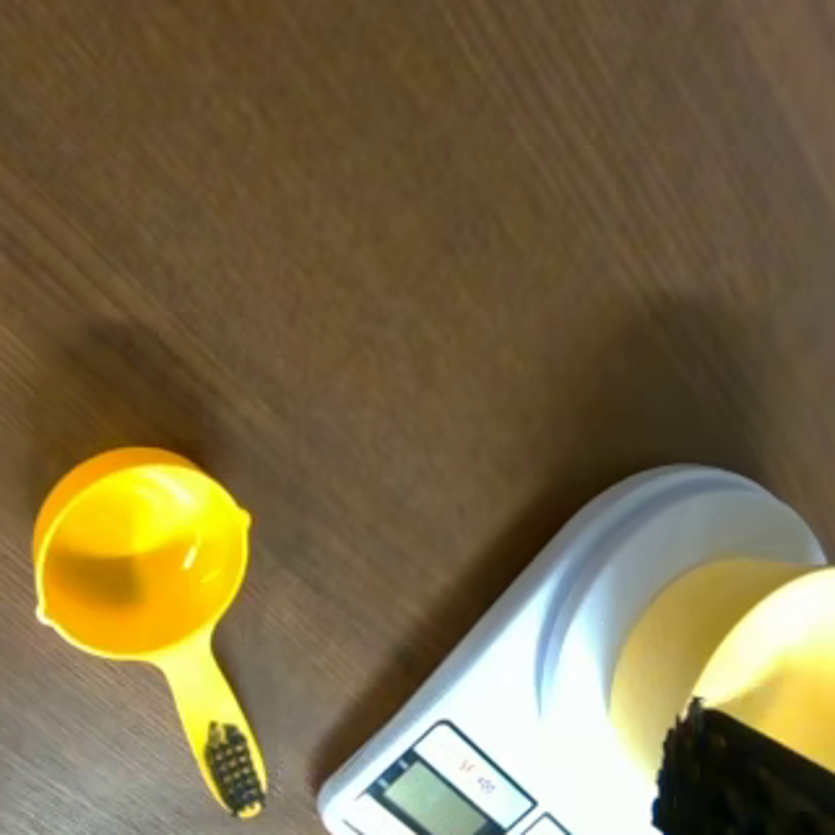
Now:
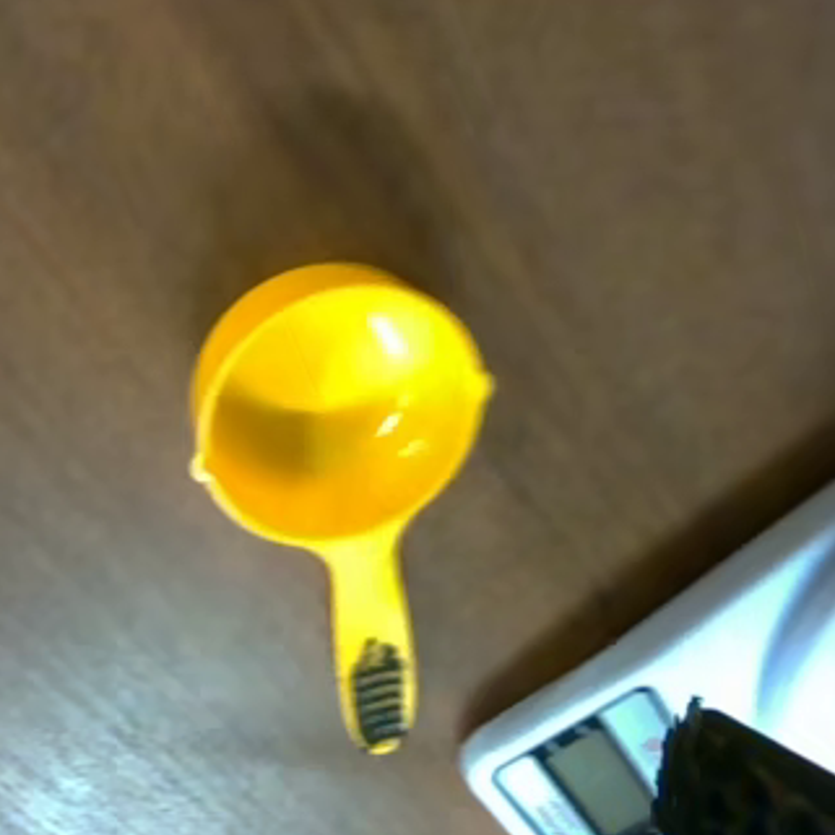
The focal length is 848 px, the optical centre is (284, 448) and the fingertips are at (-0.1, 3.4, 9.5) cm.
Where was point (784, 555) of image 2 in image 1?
[528, 596]
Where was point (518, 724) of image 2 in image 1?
[355, 769]
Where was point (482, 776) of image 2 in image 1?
[335, 820]
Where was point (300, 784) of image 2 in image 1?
out of view
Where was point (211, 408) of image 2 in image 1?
[42, 568]
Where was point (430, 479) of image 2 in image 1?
[224, 593]
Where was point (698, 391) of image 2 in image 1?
[436, 483]
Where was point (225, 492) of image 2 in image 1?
[66, 630]
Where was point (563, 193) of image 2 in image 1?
[293, 362]
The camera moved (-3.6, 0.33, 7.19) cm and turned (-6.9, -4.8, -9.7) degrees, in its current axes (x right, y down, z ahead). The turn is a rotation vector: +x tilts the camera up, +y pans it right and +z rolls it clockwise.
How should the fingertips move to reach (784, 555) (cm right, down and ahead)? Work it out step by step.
Match in image 1: (528, 596)
Lens distortion: small
With the camera's turn undone = (528, 596) rotated by (6.9, 4.8, 9.7) degrees = (581, 541)
Disparity in x = 581 - 784 = -203 px
Pixels from centre = 581 - 284 = 297 px
Depth = (focal length * move right - pixels from centre * move ahead) / disparity = (848 * (-3.6) - 297 * 7.19) / (-203) = (-3052.8 - 2135.43) / (-203) = -5188.23 / (-203) = 25.6 cm
Right of the camera = (x - centre x) * depth / focal length = (784 - 284) * 25.6 / 848 = 15.1 cm
Down from the camera = (y - centre y) * depth / focal length = (555 - 448) * 25.6 / 848 = 3.2 cm
Offset = (right, down, depth) - fingertips = (15.1, 3.2, 25.6) - (-0.1, 3.4, 9.5) = (15.2, -0.2, 16.1) cm
Between the fingers? no
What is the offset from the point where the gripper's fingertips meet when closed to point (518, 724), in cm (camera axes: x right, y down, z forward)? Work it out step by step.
Match in image 1: (355, 769)
Lens distortion: small
With the camera's turn undone = (355, 769) rotated by (6.9, 4.8, 9.7) degrees = (378, 672)
Disparity in x = 378 - 518 = -140 px
Pixels from centre = 378 - 284 = 94 px
Depth = (focal length * move right - pixels from centre * move ahead) / disparity = (848 * (-3.6) - 94 * 7.19) / (-140) = (-3052.8 - 675.86) / (-140) = -3728.66 / (-140) = 26.6 cm
Right of the camera = (x - centre x) * depth / focal length = (518 - 284) * 26.6 / 848 = 7.3 cm
Down from the camera = (y - centre y) * depth / focal length = (724 - 448) * 26.6 / 848 = 8.7 cm
Offset = (right, down, depth) - fingertips = (7.3, 8.7, 26.6) - (-0.1, 3.4, 9.5) = (7.4, 5.3, 17.1) cm
Between the fingers? no
